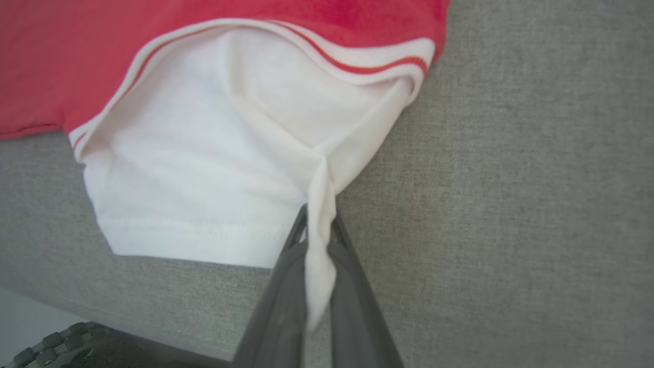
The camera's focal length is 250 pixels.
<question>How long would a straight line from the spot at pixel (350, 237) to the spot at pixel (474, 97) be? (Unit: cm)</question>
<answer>about 6.8cm</answer>
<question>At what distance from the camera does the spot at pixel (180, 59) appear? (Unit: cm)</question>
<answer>about 9.6cm</answer>
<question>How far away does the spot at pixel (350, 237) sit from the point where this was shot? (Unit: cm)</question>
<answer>about 9.7cm</answer>
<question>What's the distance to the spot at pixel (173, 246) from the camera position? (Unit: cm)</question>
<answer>about 10.9cm</answer>
